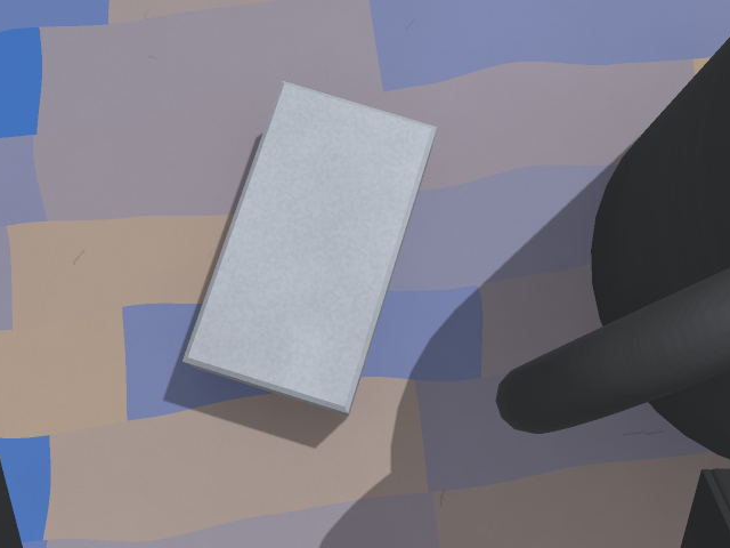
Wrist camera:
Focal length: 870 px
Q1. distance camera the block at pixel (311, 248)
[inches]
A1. Roughly 6.6 in from the viewpoint.

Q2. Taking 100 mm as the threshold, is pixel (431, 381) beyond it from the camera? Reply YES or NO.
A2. YES.

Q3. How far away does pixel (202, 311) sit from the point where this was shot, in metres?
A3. Somewhere near 0.167 m.

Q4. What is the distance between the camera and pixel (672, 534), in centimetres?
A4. That's 17.6 cm.

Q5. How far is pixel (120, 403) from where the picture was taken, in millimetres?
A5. Roughly 181 mm from the viewpoint.

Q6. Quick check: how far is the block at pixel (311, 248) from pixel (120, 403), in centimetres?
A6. Roughly 5.3 cm.

